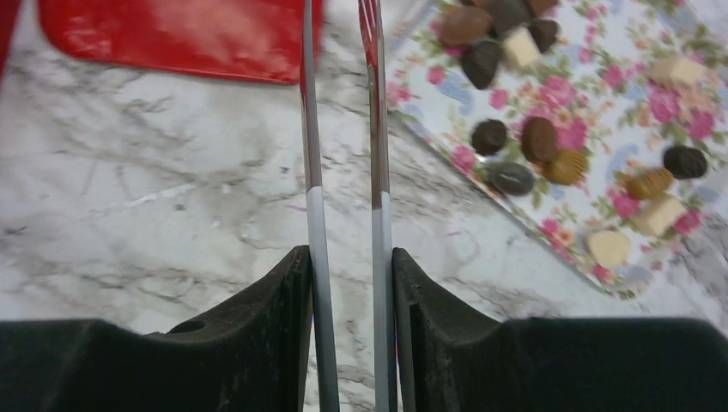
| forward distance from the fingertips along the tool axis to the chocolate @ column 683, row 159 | 14.4 cm |
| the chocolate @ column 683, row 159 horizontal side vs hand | Right |
